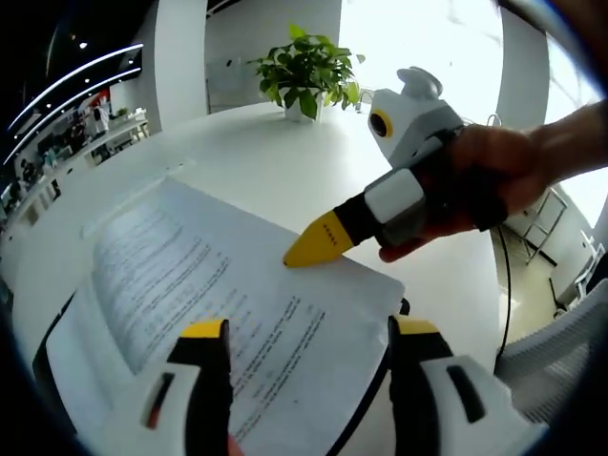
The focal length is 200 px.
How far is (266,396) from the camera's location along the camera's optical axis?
9.2 centimetres

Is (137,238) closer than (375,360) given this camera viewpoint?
No

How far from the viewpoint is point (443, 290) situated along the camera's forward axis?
0.163 meters

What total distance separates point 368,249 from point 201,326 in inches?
6.78

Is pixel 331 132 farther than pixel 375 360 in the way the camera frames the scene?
Yes

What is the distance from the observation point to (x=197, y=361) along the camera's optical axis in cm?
5.9

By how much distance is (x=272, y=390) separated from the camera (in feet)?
0.313

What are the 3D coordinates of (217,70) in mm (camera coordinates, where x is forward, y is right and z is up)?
(2183, -1363, 2447)

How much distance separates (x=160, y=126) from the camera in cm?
179.3

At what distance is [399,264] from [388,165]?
10.39 inches

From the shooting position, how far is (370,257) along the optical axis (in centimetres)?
19.7

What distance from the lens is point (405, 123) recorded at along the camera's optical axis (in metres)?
0.121

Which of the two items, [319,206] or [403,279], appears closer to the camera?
[403,279]

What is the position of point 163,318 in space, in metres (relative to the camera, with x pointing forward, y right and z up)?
(0.123, -0.115, -0.074)

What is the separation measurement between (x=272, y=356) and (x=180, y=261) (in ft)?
0.410

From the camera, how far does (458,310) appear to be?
0.144 m

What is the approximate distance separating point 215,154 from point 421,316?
1.518ft
